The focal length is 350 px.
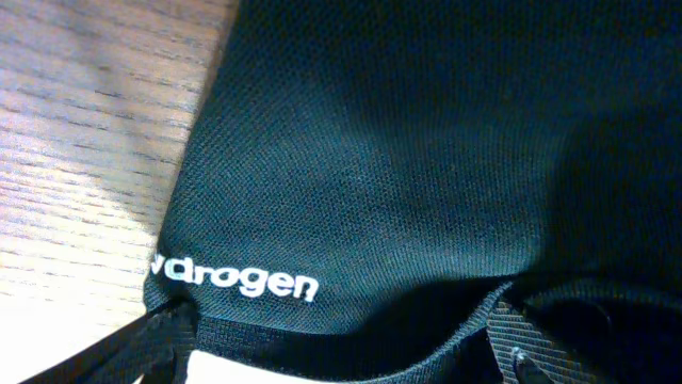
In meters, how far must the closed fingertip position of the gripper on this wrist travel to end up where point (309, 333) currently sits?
0.013

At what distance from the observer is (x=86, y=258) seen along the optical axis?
9.4 cm

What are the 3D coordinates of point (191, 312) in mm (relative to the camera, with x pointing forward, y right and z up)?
(93, -41, -32)

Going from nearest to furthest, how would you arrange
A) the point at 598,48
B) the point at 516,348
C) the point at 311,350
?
the point at 598,48 → the point at 516,348 → the point at 311,350

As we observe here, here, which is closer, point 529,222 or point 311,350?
point 529,222

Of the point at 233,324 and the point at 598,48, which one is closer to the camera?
the point at 598,48

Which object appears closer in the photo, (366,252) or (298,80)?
(298,80)

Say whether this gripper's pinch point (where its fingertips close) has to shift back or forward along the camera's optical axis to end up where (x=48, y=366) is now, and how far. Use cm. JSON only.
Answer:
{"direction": "forward", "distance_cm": 3.8}

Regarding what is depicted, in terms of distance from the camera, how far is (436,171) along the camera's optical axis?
74 millimetres

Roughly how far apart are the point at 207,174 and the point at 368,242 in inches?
1.56

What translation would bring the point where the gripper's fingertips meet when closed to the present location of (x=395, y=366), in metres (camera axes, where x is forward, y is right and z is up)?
(0.010, 0.017, -0.019)

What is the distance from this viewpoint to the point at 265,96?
0.064 meters

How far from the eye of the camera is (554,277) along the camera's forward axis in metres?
0.091

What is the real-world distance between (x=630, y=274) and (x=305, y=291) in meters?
0.085

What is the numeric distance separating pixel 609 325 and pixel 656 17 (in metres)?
0.079

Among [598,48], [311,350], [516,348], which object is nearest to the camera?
[598,48]

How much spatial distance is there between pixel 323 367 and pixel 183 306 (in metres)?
0.045

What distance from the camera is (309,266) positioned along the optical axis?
87 millimetres

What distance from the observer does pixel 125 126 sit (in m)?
0.069

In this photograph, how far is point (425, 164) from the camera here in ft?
0.240

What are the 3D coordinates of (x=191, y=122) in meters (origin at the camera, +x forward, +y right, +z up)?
(0.069, -0.030, 0.014)

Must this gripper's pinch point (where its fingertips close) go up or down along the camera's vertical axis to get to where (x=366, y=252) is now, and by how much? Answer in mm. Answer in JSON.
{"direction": "up", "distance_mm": 19}

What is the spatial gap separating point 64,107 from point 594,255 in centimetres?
12.4

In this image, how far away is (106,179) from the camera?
78 millimetres

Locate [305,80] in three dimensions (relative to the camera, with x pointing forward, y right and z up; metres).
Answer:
(0.062, -0.007, 0.020)

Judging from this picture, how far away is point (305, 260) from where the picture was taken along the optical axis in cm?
8.6
